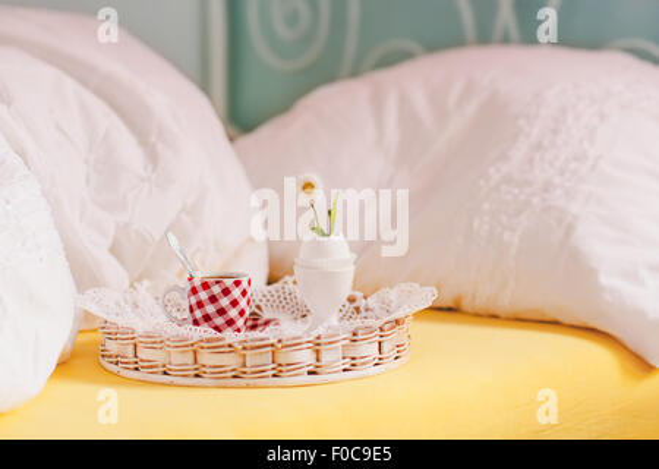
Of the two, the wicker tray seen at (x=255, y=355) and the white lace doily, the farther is the white lace doily.
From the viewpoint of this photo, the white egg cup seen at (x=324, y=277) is 1.204 m away.
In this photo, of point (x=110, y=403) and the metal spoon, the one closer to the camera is point (x=110, y=403).
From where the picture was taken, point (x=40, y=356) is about 1.094 m away.
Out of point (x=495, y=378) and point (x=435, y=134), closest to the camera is point (x=495, y=378).
